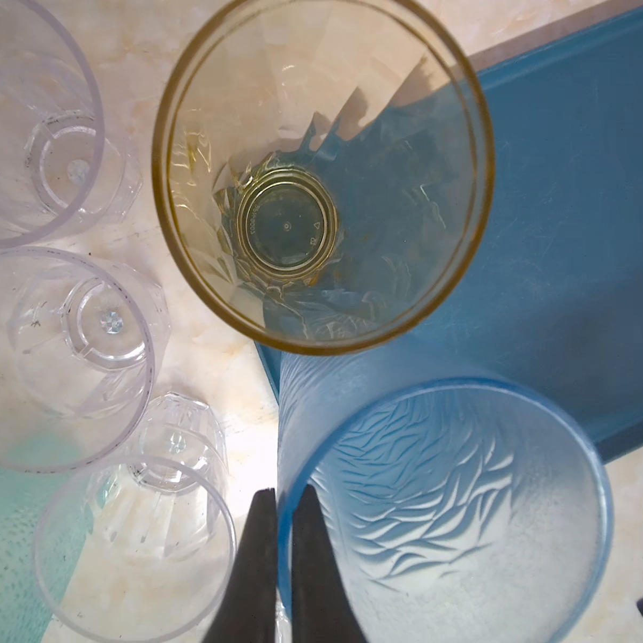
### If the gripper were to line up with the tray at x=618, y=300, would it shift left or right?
Right.

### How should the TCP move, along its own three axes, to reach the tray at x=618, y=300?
9.5 in to the right, 0.9 in down, 6.5 in forward.

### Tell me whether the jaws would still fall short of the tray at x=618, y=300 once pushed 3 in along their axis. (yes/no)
Yes.

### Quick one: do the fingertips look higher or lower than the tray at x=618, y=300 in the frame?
Lower.

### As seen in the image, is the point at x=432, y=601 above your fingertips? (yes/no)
No.

